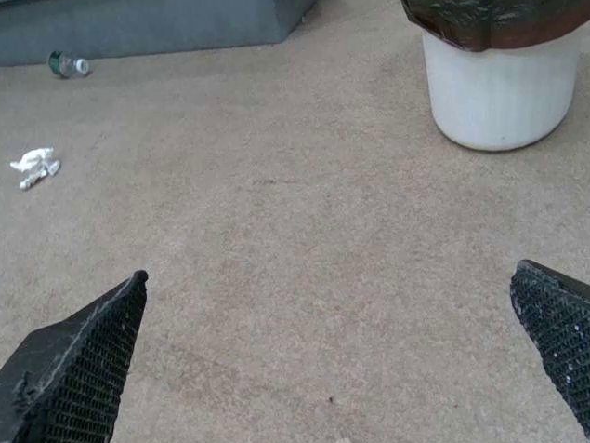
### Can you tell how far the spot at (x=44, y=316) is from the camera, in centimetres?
About 72.3 cm

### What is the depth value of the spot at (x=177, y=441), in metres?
About 0.514 m

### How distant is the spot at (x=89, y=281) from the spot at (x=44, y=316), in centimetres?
About 7.9 cm

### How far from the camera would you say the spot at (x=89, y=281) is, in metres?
About 0.753 m

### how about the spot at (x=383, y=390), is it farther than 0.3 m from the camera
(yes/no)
Yes

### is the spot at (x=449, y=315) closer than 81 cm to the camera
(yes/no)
Yes

